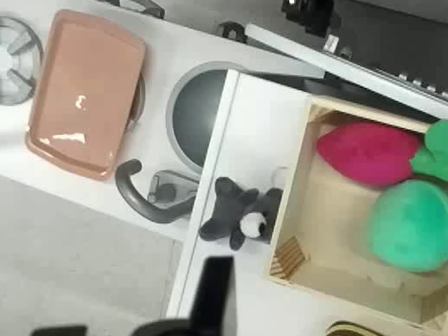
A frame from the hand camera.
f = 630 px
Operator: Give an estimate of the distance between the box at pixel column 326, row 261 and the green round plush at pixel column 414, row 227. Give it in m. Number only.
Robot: 0.106
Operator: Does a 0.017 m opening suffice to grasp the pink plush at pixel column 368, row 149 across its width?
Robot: No
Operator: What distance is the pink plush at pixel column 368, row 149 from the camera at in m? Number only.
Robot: 0.421
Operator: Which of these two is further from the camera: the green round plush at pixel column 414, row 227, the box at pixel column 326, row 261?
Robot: box
